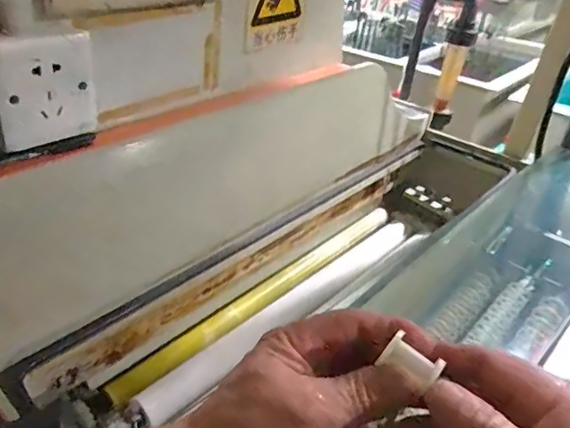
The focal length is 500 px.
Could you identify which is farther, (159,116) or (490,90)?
(490,90)

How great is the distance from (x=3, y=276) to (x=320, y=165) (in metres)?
0.510

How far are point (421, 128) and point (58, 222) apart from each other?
840mm

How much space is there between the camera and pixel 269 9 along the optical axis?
0.627m

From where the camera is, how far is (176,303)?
660 millimetres

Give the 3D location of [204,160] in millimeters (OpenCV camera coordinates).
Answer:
(-98, -65, 599)

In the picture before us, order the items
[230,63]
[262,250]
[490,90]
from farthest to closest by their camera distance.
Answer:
1. [490,90]
2. [262,250]
3. [230,63]

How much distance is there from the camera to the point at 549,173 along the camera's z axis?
3.240 feet

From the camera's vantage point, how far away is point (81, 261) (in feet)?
1.679

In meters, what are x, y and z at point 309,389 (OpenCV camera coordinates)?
(0.012, 0.090, 0.258)

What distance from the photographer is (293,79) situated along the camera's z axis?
70.5 cm

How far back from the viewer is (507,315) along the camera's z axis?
2.887ft

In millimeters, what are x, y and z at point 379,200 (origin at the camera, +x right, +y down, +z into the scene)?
(197, -30, 1093)

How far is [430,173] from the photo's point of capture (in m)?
1.167

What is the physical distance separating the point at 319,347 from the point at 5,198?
0.301m

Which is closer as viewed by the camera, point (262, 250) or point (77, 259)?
point (77, 259)

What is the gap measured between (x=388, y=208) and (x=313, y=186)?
36.0 centimetres

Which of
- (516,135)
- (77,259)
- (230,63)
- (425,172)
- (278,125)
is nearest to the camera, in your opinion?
(77,259)

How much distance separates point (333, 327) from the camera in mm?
289

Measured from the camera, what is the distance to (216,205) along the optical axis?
25.43 inches

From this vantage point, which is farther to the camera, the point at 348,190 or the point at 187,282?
the point at 348,190

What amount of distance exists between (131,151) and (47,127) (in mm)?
111

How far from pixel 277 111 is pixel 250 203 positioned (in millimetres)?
131
